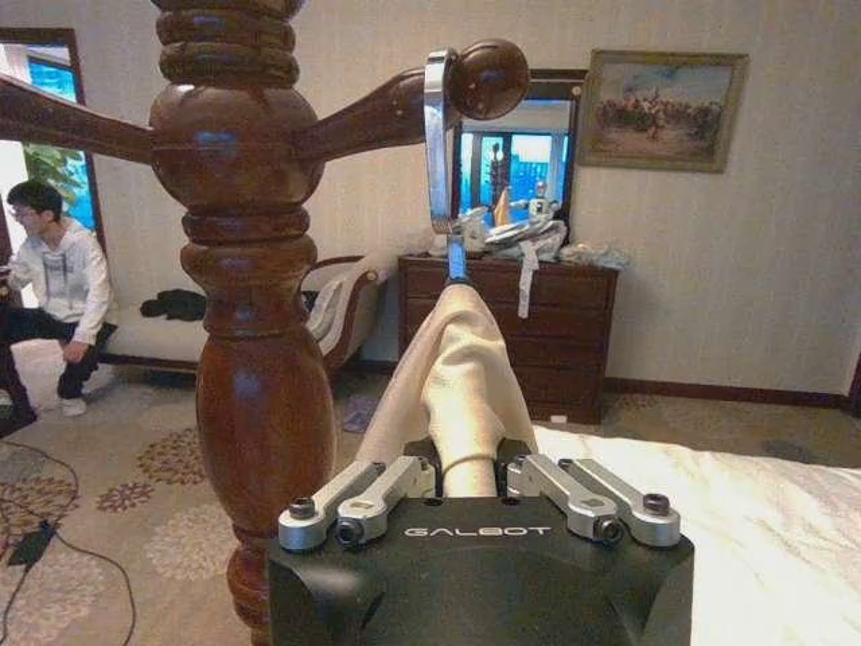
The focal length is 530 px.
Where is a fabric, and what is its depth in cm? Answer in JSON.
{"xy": [70, 281], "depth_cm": 275.4}
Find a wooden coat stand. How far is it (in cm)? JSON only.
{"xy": [234, 141], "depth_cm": 25.3}
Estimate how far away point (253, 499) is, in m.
0.30
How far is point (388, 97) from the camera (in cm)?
22.9
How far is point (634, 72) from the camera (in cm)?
294.5
